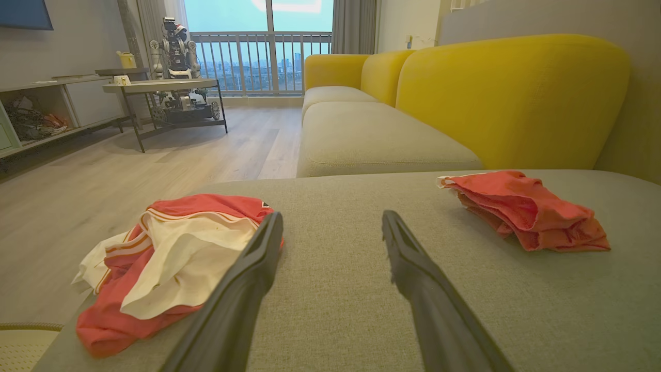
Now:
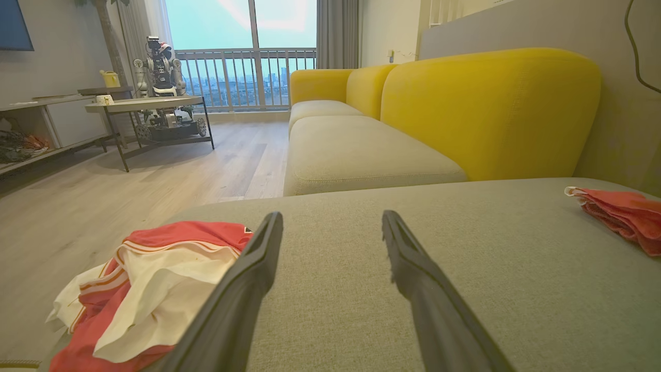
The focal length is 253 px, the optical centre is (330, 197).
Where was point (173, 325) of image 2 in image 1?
[195, 288]
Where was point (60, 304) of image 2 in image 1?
[85, 267]
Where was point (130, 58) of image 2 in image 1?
[146, 39]
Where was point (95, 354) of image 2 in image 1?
[122, 310]
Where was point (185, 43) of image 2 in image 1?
[200, 25]
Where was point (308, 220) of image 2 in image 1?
[323, 199]
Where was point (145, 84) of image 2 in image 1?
[161, 66]
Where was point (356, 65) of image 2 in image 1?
[372, 50]
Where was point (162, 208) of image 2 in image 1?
[177, 189]
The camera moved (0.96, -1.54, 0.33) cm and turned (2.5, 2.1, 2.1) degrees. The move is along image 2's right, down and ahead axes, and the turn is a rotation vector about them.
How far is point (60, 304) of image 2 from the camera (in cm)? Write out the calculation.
In image 1: (85, 267)
Lens distortion: too large to triangulate
Depth by eye ≈ 26.9 cm
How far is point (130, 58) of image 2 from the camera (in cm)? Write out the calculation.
In image 1: (146, 39)
Lens distortion: too large to triangulate
Depth by eye ≈ 298.8 cm
